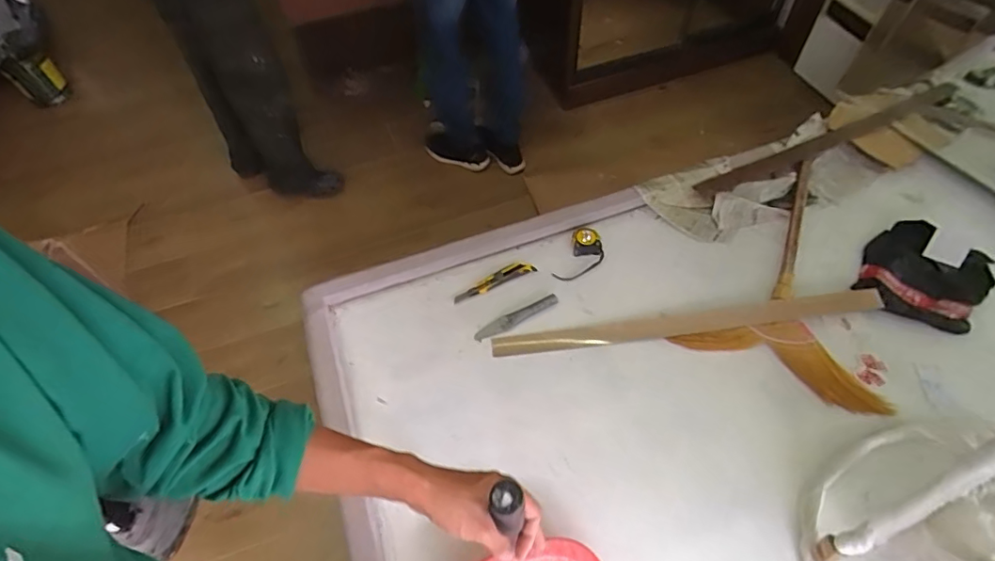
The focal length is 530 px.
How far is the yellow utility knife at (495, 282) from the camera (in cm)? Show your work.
Opposite edges: (453, 299), (534, 265)
True span across the line of sight ~ 20.4 cm
Span in the image = sqrt((534 - 453)**2 + (299 - 265)**2) = 88 px
Depth = focal length * true span / span in the image = 530 * 20.4 / 88 = 122.9 cm
